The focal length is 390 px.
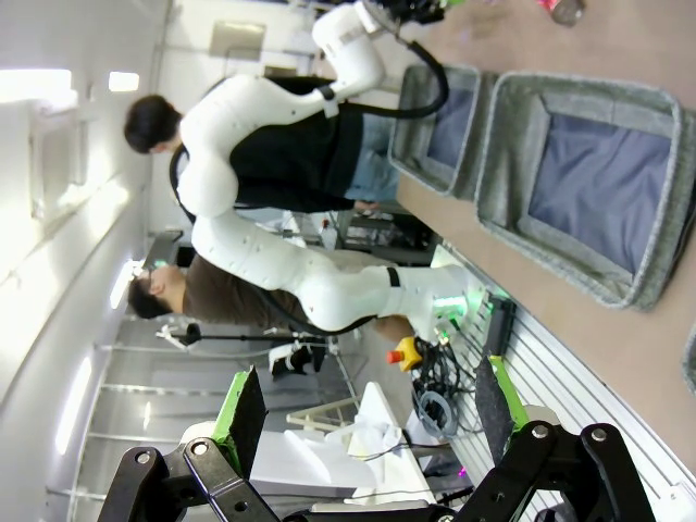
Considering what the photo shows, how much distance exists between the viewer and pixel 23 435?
177.2 cm

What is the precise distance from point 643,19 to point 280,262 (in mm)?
755

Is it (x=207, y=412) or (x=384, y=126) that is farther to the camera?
(x=207, y=412)

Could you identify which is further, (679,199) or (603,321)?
(603,321)

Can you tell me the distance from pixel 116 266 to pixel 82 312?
3.514 ft

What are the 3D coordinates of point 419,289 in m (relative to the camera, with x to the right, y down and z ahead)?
(0.166, 0.041, 0.886)

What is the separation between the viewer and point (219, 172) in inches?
27.30

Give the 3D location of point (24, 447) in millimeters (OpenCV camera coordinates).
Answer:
(-2046, 1123, 1752)

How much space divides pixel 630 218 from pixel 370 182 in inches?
29.99

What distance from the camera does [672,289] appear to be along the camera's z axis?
31.6 cm

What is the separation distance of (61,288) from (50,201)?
2.169ft

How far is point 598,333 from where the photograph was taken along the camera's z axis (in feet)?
1.363

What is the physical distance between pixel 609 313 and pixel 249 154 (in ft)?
2.750

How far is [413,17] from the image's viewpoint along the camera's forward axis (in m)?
0.638

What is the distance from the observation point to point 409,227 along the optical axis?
2.335 metres

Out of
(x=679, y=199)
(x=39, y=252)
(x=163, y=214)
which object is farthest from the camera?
(x=163, y=214)

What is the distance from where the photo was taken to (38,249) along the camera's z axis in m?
2.083

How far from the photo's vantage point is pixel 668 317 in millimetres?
319

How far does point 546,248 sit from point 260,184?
0.713 metres

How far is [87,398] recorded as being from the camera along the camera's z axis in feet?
9.732

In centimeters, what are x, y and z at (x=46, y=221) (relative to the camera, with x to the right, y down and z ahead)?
(-203.9, -34.2, 216.5)

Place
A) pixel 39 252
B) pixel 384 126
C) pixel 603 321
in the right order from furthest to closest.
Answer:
pixel 39 252
pixel 384 126
pixel 603 321

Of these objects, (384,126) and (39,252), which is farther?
(39,252)
